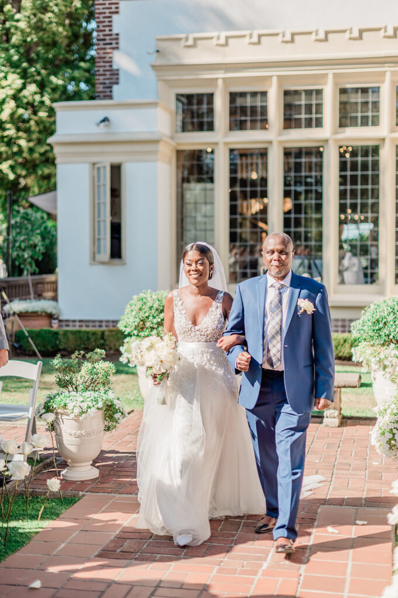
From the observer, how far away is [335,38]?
1284 cm

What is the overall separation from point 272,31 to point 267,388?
1026 cm

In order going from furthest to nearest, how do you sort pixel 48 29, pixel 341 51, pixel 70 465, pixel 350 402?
1. pixel 48 29
2. pixel 341 51
3. pixel 350 402
4. pixel 70 465

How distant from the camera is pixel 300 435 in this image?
4.33 metres

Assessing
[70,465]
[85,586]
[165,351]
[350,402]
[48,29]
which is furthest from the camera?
[48,29]

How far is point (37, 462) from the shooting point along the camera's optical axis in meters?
6.50

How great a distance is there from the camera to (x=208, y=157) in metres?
13.7

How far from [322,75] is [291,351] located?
998 cm

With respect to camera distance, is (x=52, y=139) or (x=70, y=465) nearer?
(x=70, y=465)

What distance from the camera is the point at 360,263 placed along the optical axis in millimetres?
13234

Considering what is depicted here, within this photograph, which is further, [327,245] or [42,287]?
[42,287]

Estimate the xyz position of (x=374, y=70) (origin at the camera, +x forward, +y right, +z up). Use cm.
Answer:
(1273, 328, 428)

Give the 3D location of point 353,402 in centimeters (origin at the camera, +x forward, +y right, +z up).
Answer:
(930, 211, -141)

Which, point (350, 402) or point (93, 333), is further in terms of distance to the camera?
point (93, 333)

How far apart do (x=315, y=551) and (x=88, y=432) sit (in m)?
2.29

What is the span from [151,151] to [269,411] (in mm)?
9304

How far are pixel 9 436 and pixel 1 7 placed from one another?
1503cm

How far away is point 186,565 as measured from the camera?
13.8ft

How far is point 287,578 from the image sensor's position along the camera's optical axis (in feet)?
13.1

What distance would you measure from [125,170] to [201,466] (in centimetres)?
931

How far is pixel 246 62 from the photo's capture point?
13047 mm

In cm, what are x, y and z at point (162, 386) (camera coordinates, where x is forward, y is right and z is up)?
(498, -27, -64)

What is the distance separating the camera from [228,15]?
13.5 m
